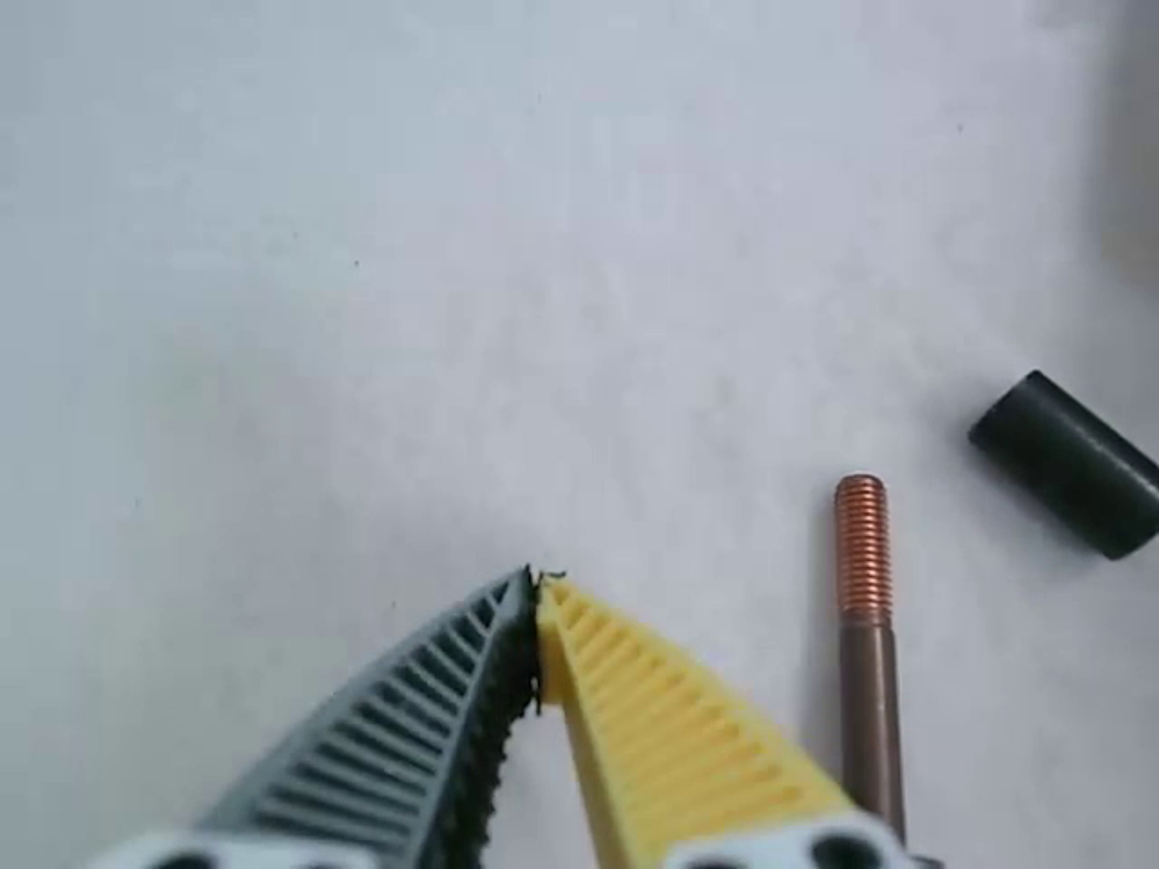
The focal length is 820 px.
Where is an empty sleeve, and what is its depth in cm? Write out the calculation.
Location: (1067, 462)
Edge pixels: (1042, 506), (1111, 427)
Span in the image = √((1111 - 1042)² + (506 - 427)²) = 105 px
Actual span ≈ 2.1 cm
Depth = focal length × actual span / span in the image = 820 × 2.1 / 105 = 16.4 cm
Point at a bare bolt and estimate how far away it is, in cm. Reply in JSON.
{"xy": [868, 634], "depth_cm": 16.4}
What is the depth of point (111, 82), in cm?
28.8
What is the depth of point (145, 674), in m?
0.197
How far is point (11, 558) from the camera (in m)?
0.218
